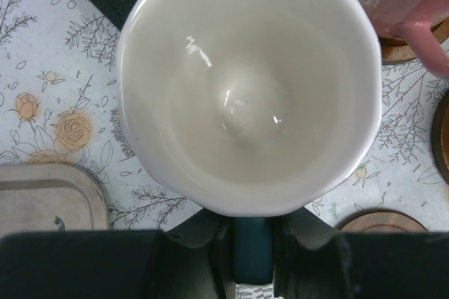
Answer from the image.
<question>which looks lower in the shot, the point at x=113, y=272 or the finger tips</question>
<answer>The point at x=113, y=272 is lower in the shot.</answer>
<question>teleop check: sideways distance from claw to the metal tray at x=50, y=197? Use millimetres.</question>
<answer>160 millimetres to the left, more or less.</answer>
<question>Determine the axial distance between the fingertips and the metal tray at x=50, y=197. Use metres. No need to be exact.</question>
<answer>Around 0.02 metres to go.</answer>
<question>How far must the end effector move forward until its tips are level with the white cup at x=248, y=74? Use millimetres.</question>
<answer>About 6 millimetres.</answer>
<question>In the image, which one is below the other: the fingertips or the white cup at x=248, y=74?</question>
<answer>The fingertips appear below the white cup at x=248, y=74 in the image.</answer>
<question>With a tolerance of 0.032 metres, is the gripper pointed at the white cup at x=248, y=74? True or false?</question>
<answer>false</answer>
